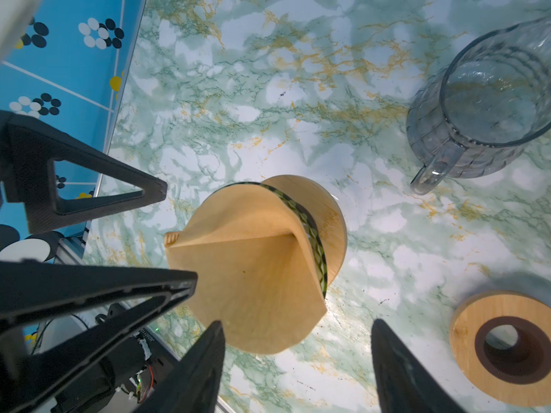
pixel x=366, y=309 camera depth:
28 centimetres
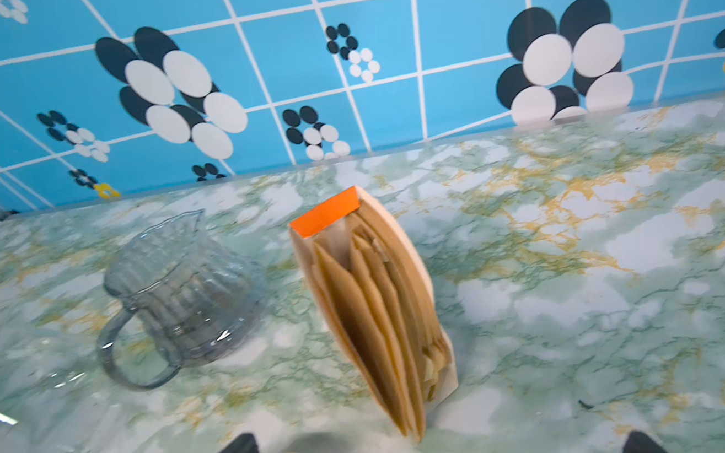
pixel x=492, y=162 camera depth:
40 centimetres
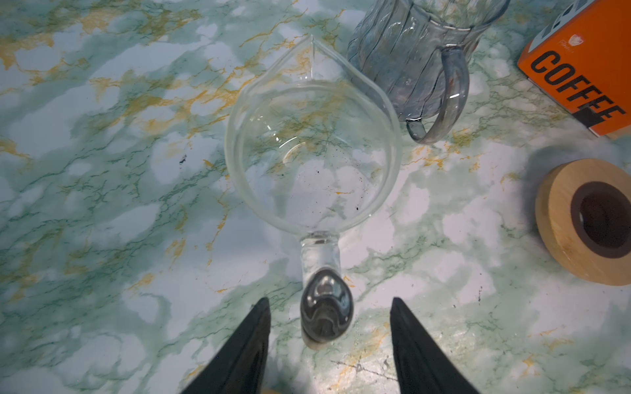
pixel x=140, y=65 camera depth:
21 centimetres
